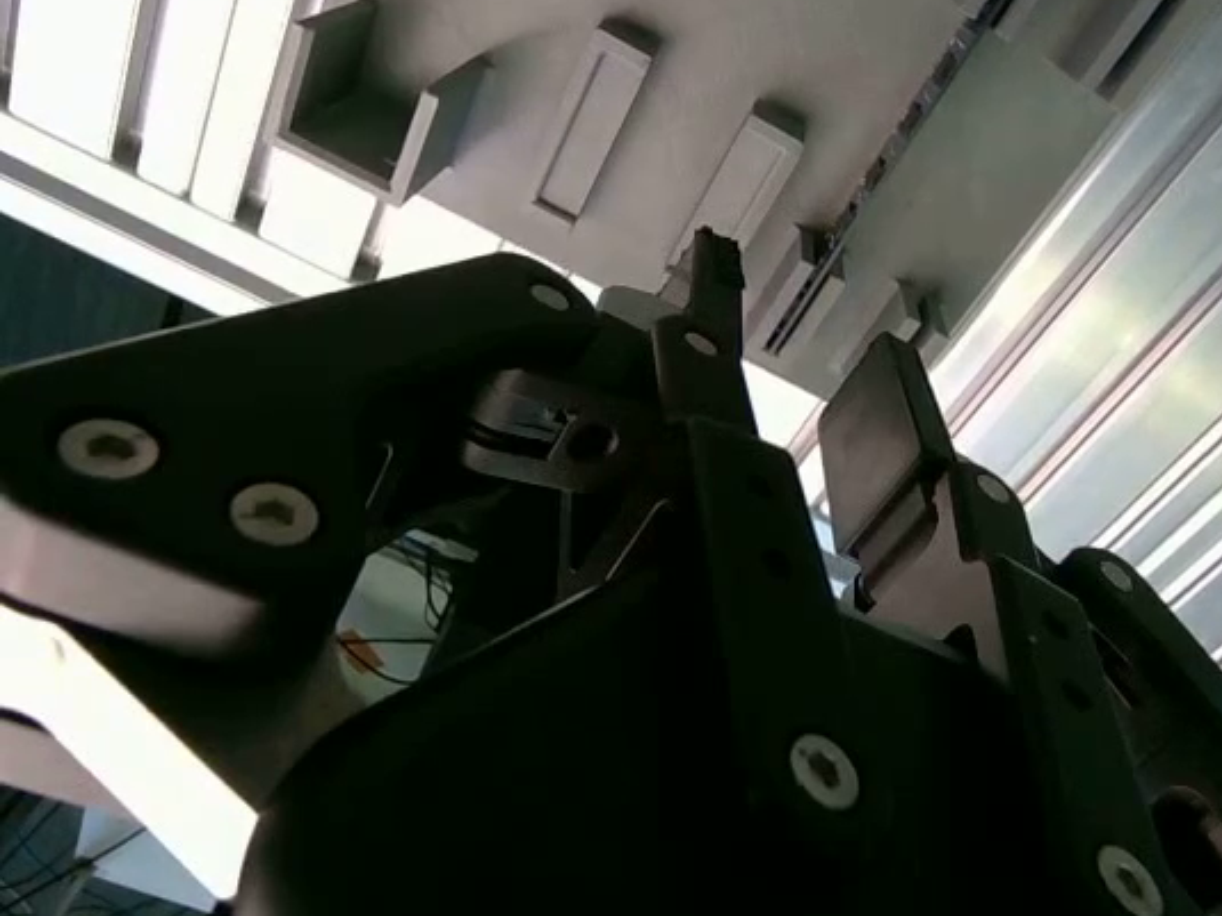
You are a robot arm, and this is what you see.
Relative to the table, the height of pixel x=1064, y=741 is 208 millimeters.
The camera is 261 millimeters above the table.
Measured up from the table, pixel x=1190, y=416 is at 0 millimeters.
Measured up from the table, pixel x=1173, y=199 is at 0 millimeters.
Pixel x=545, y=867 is 228 millimeters above the table.
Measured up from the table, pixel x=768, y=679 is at 213 millimeters.
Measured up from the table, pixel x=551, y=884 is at 229 millimeters.
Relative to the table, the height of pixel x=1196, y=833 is 201 millimeters.
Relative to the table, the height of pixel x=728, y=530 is 196 millimeters.
